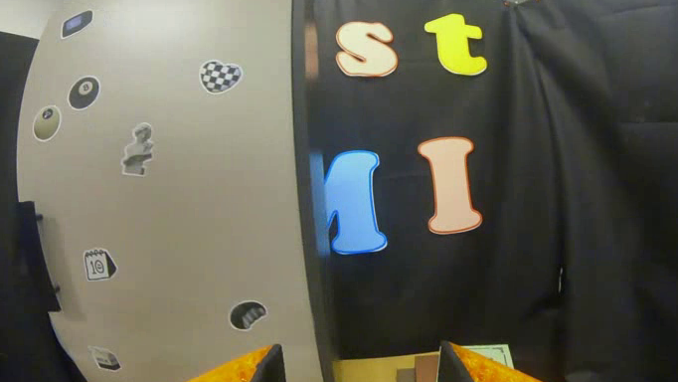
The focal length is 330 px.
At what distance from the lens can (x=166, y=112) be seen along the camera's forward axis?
0.292 meters

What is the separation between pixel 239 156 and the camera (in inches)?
12.30

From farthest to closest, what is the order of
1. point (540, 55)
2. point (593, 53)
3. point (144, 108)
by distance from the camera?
point (540, 55), point (593, 53), point (144, 108)

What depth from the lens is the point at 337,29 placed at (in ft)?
2.831

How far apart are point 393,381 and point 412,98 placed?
2.867ft

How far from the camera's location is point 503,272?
814mm

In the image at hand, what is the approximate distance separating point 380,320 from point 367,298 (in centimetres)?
8.9

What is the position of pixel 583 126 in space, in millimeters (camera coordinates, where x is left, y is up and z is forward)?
(-703, 234, 707)

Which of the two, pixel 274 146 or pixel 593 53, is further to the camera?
pixel 593 53

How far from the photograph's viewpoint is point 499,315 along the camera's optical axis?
806mm

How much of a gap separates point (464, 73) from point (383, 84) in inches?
10.83

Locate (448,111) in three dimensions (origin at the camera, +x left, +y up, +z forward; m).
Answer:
(-0.320, 0.271, 0.873)

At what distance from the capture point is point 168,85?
293mm

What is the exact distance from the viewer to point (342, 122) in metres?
0.846

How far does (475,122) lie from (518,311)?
66.6cm

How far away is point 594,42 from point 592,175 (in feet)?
1.557

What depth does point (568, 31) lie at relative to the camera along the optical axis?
69.6cm

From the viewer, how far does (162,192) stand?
289mm

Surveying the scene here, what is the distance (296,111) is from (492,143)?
731mm

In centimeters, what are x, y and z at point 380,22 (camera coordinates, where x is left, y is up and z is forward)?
(-12.2, 62.5, 89.0)

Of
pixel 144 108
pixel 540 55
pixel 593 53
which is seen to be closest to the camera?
pixel 144 108

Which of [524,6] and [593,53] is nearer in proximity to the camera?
[593,53]
